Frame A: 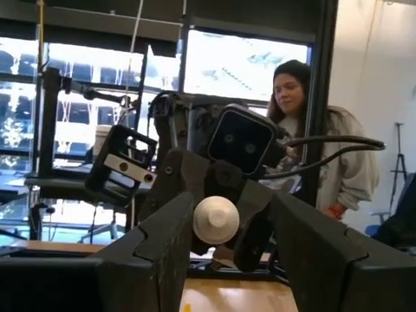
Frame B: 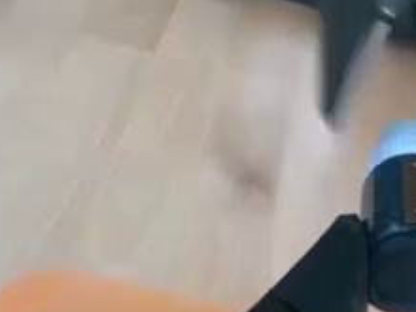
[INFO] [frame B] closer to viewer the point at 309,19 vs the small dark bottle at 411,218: The small dark bottle at 411,218
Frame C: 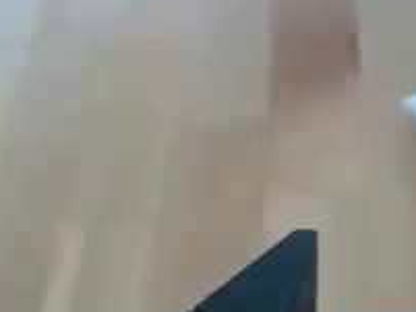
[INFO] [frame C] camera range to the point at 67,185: 13.2in
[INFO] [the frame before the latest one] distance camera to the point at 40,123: 14.3in
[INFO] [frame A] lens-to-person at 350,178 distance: 48.8in
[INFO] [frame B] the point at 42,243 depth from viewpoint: 12.2in
